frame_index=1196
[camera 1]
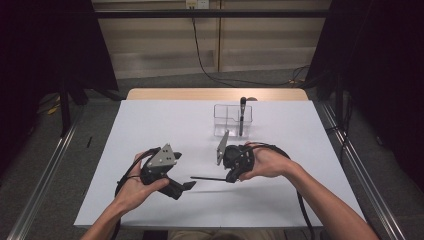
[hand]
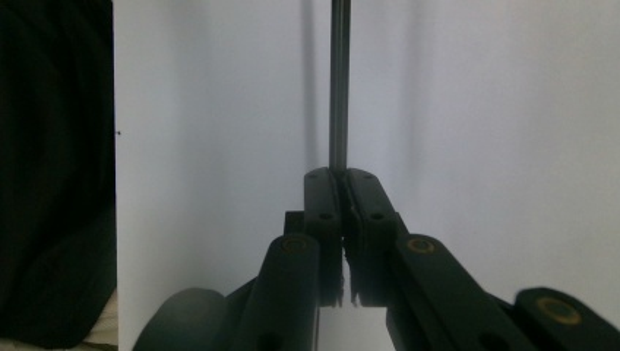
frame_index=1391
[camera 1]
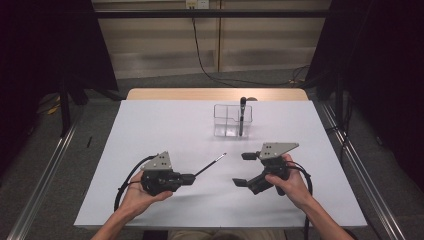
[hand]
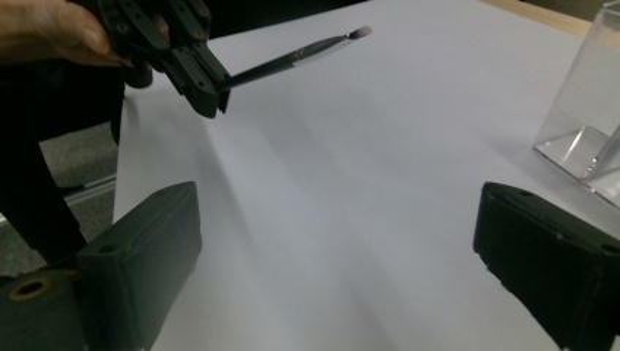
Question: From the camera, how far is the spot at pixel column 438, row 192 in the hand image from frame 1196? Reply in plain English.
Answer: About 0.150 metres from the camera.

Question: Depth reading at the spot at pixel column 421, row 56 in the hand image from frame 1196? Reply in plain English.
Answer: Roughly 0.148 metres from the viewpoint.

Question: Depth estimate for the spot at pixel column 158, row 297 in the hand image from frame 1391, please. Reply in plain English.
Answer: Approximately 0.071 metres.

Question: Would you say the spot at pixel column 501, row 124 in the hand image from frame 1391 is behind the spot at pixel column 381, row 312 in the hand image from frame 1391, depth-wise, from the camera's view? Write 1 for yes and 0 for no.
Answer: 1

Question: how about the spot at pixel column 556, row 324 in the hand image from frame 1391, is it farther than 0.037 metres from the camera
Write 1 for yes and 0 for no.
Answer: 1

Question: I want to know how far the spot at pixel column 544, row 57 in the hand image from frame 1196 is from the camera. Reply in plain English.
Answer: 0.143 metres or so.

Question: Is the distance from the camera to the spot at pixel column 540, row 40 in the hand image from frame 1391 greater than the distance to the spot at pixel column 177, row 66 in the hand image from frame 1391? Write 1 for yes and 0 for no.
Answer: 1

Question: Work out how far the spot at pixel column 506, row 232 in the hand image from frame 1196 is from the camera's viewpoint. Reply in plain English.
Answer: About 0.148 metres.

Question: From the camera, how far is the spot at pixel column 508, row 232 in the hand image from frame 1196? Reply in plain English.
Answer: I'd say 0.148 metres.

